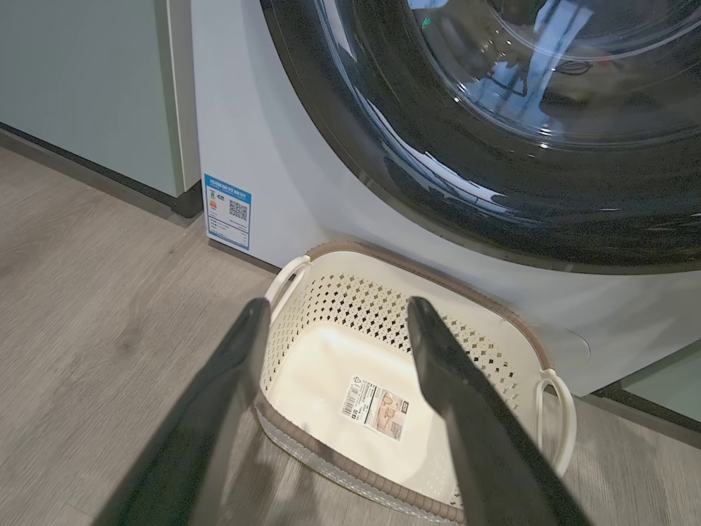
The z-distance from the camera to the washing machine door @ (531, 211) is 12 in.
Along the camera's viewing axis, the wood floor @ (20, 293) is 18 in out.
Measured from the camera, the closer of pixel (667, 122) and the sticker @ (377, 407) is pixel (667, 122).
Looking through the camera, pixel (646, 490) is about 19 in away.
